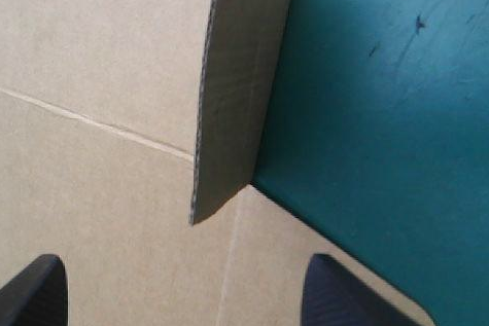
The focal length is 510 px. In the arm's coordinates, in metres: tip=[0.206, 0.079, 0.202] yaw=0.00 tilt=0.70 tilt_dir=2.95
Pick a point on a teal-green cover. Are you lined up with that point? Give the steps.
Teal-green cover: at (384, 147)
Going straight down, the gripper lands at: (365, 183)
Gap right in the picture: about 0.006 m
Gap up in the picture: about 0.016 m
Picture right, in the arm's axes = (cos(yaw), sin(yaw)) = (cos(0.00), sin(0.00)) = (1.000, 0.000)
Picture up, in the arm's axes = (-sin(yaw), cos(yaw)) = (0.000, 1.000)
Move = gap right * picture right + gap up * picture up = 0.006 * (1.000, 0.000) + 0.016 * (0.000, 1.000) = (0.006, 0.016) m
New position = tip + move = (0.206, 0.079) + (0.006, 0.016) = (0.212, 0.095) m
Distance to move = sqrt(0.006^2 + 0.016^2) = 0.017 m
Lined up (within 0.02 m)? 0.017 < 0.02, so yes
